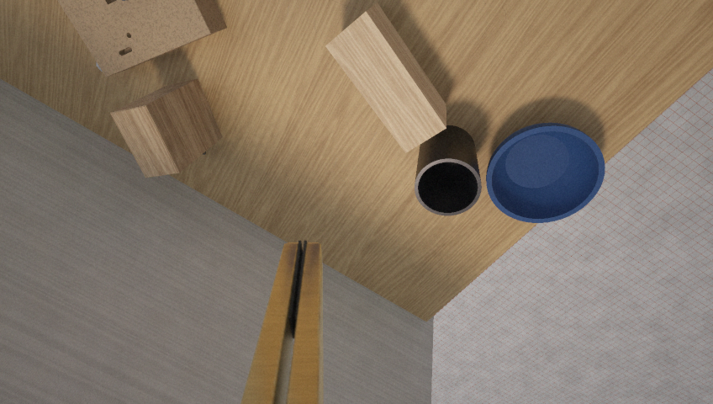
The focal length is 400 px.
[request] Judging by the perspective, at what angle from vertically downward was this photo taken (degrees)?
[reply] 34°
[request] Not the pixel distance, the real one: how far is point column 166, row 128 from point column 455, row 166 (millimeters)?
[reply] 277 mm
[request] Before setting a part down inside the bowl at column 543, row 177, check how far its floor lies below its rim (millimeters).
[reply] 32 mm
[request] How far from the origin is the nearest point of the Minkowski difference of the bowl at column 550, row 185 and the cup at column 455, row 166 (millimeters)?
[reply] 8 mm
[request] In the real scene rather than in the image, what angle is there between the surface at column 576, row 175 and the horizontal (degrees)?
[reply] 52°
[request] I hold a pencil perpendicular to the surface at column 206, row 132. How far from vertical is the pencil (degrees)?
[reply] 90°
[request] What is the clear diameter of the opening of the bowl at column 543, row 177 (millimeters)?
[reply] 89 mm
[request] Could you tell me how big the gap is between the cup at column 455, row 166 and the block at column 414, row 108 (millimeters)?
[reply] 14 mm
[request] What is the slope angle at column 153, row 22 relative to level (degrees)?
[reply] 0°
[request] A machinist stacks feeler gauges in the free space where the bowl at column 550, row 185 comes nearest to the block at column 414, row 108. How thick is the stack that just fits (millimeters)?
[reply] 55 mm
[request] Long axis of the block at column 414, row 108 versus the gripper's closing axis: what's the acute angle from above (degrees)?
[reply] 51°
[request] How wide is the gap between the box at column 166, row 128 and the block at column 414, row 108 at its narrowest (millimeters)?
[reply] 161 mm
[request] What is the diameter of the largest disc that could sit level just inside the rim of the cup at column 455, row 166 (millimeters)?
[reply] 50 mm
